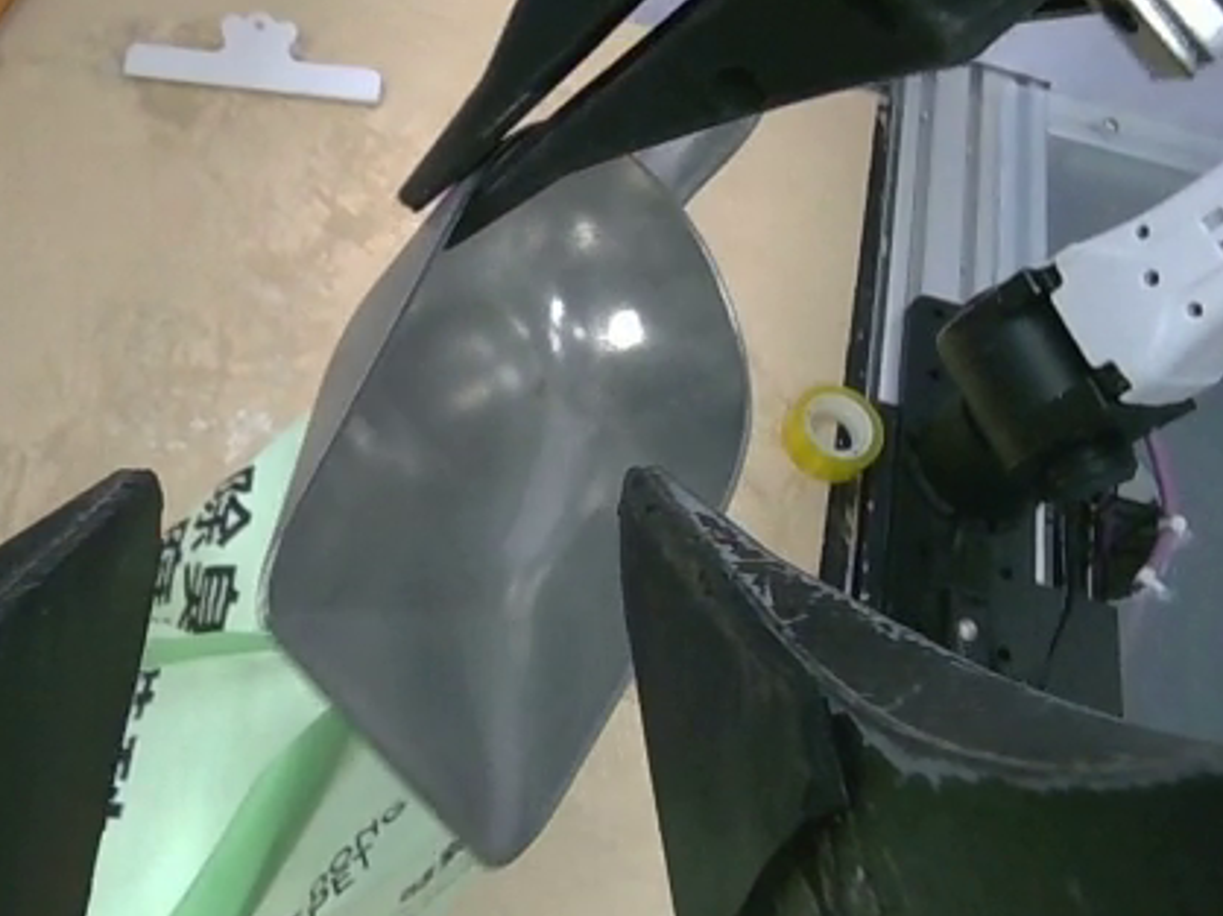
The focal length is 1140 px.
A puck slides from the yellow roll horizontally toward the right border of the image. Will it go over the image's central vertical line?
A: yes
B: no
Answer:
B
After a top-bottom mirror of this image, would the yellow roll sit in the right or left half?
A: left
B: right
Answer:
B
